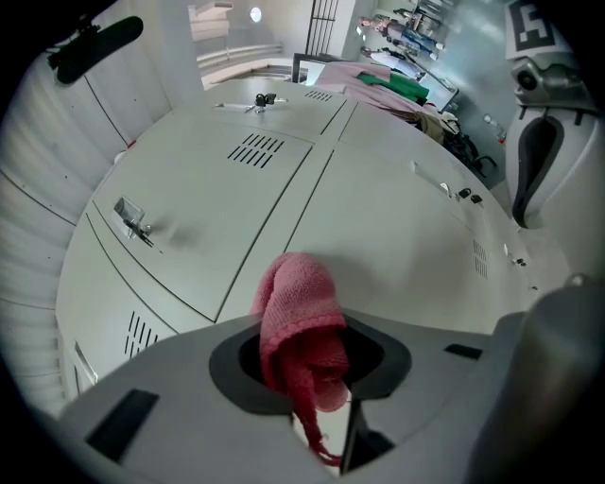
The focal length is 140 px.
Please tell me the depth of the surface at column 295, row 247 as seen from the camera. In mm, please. Roughly 135 mm from the viewpoint.
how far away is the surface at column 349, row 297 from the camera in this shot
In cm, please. Looks like 12.4 cm.
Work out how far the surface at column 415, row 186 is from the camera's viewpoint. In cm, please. Looks like 19.1 cm.
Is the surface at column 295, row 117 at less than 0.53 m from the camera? yes
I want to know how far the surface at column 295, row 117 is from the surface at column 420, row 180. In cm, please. It's about 25.3 cm.
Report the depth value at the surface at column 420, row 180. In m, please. The camera is 0.199 m from the surface at column 420, row 180.
